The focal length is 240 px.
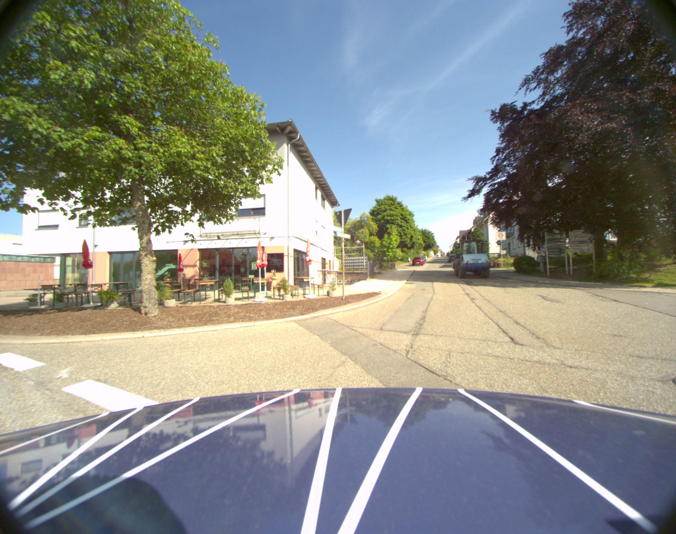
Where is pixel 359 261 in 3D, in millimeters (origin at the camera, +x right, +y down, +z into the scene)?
(2572, -1083, 30535)

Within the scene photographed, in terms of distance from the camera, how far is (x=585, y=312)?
645 centimetres

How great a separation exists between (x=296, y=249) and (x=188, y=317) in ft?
26.3

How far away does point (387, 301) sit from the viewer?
8906mm

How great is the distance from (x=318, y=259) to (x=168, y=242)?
10.0 meters

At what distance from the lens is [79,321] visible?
6.60m

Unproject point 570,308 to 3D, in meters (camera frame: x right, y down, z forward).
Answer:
(6.75, 1.13, 6.94)

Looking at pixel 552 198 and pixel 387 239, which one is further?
pixel 387 239

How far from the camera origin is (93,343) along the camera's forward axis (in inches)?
210

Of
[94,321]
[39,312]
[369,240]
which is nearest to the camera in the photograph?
[94,321]

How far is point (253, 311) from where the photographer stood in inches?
303

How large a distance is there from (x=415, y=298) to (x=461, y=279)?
294 inches

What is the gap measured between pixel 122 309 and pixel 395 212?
3171 centimetres

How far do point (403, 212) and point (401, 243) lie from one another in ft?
15.3

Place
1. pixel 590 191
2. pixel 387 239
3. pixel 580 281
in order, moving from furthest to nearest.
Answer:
pixel 387 239 > pixel 580 281 > pixel 590 191

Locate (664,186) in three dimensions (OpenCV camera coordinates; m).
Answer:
(12.69, -3.24, 9.27)

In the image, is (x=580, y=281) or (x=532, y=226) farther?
(x=532, y=226)

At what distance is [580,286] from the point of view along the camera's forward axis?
36.1 feet

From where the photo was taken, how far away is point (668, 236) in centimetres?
1093

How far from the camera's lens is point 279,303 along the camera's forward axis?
28.6 ft

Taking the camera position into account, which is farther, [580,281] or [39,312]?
[580,281]

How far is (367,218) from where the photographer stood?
106 feet

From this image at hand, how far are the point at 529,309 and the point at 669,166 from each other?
811 cm
